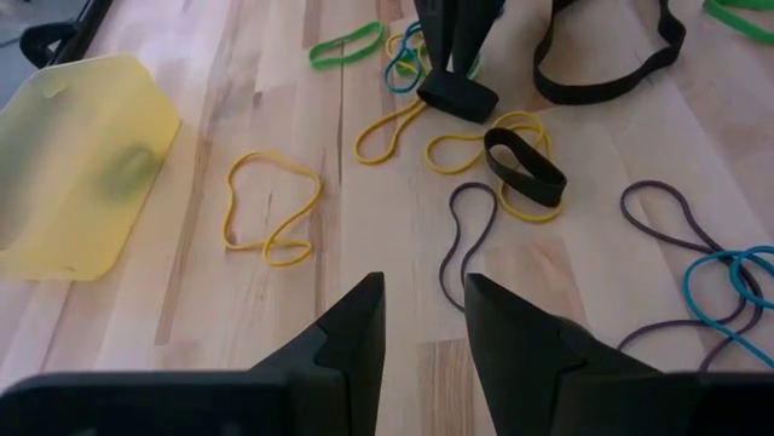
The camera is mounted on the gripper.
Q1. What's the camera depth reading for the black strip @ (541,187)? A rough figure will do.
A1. 21 cm

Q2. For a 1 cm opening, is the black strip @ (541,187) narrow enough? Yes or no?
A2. no

